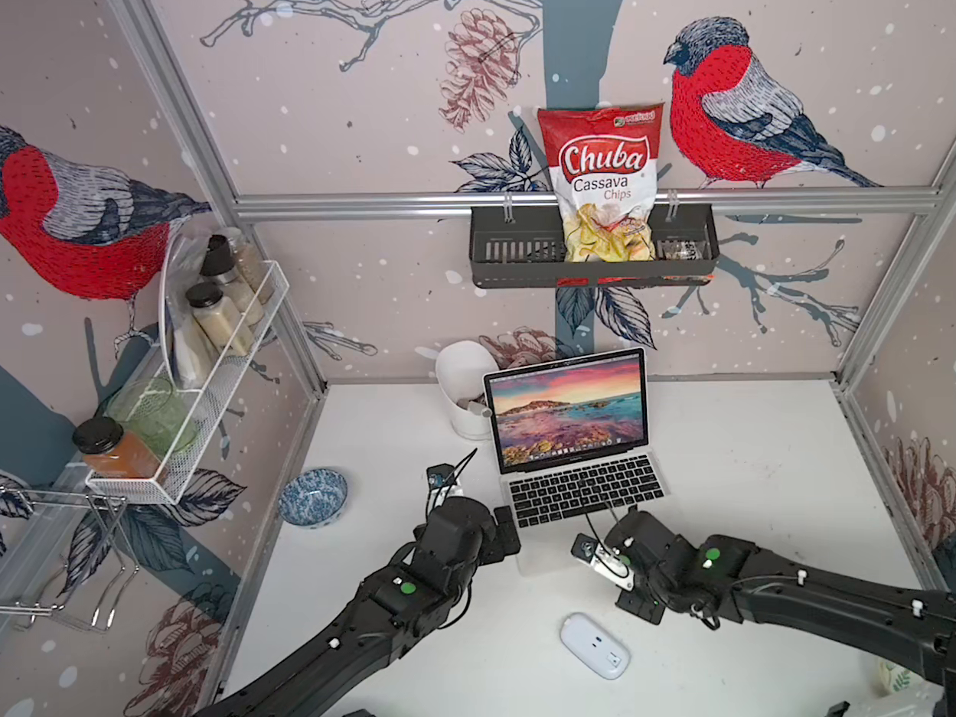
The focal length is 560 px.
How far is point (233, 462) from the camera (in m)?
0.99
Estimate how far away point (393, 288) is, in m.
1.11
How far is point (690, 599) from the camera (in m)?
0.58
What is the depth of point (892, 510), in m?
1.05
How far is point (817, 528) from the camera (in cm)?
100.7
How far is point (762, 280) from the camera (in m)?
1.13
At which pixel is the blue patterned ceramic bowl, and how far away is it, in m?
(314, 497), 1.033 m
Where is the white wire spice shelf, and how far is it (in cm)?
(217, 296), 76.7 cm
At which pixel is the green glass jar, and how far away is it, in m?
(168, 422), 0.678 m
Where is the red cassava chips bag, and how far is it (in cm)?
(606, 182), 84.1 cm
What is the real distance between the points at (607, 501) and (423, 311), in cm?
54.3
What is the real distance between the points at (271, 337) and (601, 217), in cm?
70.1
